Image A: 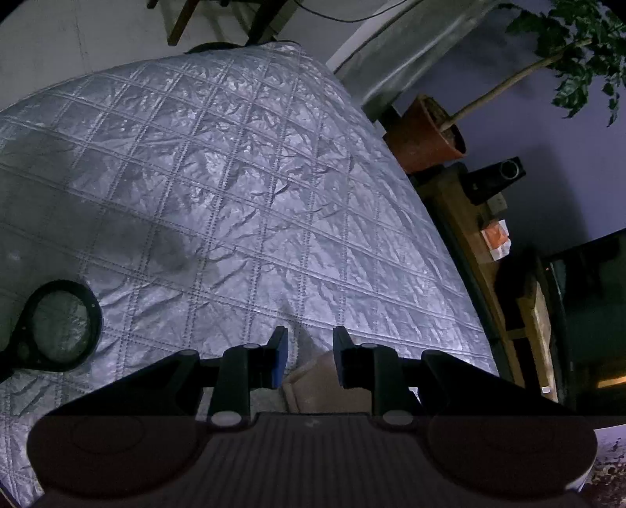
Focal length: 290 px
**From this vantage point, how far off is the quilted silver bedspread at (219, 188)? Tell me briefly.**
It's 26.5 cm away.

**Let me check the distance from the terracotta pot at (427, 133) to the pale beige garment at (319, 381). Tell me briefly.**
Roughly 77.9 cm.

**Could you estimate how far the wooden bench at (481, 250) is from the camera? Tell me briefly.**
89.2 cm from the camera.

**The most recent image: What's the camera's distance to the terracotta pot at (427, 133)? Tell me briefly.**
74.8 cm.

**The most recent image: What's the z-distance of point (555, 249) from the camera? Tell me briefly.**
It's about 93.4 cm away.

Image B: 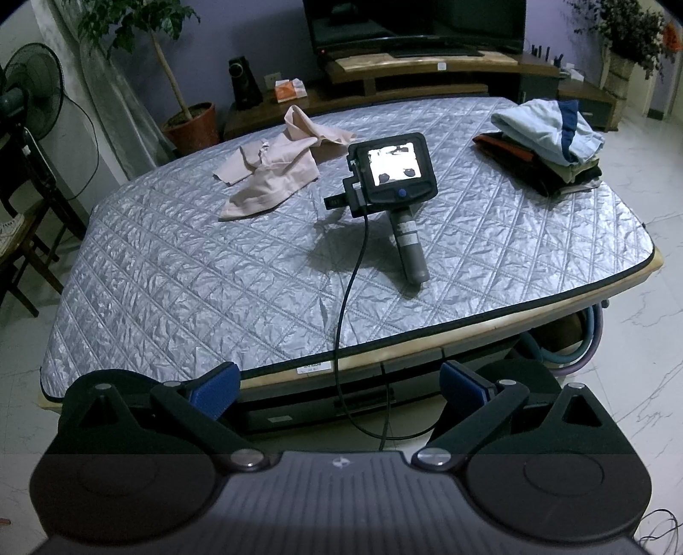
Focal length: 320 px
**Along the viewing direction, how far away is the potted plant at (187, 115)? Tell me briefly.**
The depth is 105.6 cm.

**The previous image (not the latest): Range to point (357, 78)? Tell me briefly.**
The depth is 84.6 cm.

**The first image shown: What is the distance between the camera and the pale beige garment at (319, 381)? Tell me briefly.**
24.5 cm or so.

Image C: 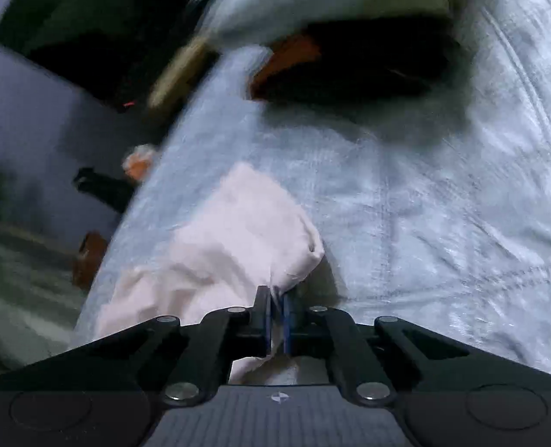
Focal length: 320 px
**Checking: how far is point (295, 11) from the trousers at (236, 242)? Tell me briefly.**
Around 13.4 cm, point to point.

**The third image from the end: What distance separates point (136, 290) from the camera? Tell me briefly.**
Approximately 19.8 cm.

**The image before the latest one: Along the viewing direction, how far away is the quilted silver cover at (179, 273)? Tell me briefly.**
The camera is 49.8 cm from the quilted silver cover at (179, 273).

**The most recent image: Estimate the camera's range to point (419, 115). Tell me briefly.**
16.4 cm or so.

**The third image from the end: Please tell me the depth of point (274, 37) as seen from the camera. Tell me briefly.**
88.0 cm, roughly.

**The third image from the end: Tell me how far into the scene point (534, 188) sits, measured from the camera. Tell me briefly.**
I'd estimate 91.0 cm.

